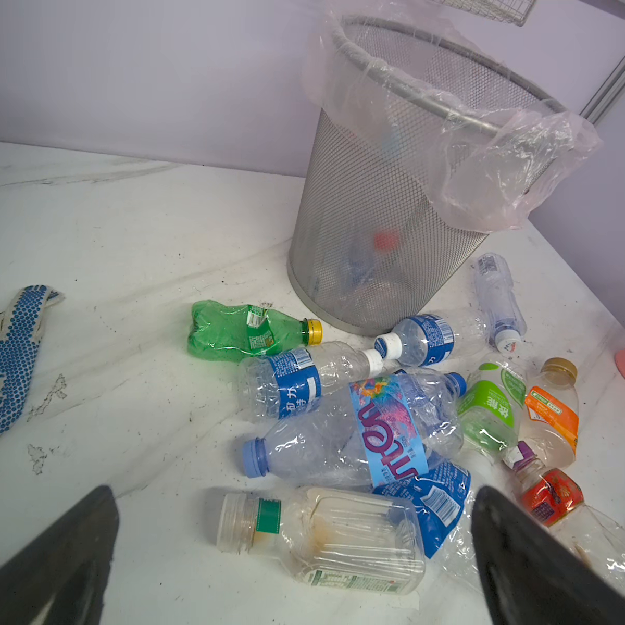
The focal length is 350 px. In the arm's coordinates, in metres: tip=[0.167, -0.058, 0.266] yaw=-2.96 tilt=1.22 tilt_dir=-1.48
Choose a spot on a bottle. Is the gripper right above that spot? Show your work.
Bottle: at (344, 539)
Spot straight below the gripper: (215, 606)
Error right in the picture ≈ 0.091 m
Error up in the picture ≈ 0.037 m
Picture right, in the arm's axes = (cos(yaw), sin(yaw)) = (cos(-2.96), sin(-2.96)) = (-0.984, -0.181)
Picture up, in the arm's axes = (-sin(yaw), cos(yaw)) = (0.181, -0.984)
Move = error right × picture right + error up × picture up = 0.091 × (-0.984, -0.181) + 0.037 × (0.181, -0.984) = (-0.083, -0.053) m
Goal = tip + move = (0.167, -0.058) + (-0.083, -0.053) = (0.084, -0.111) m
Length of the move = √((-0.083)² + (-0.053)²) = 0.098 m
Lined up (within 0.02 m)? 0.098 ≥ 0.02, so no
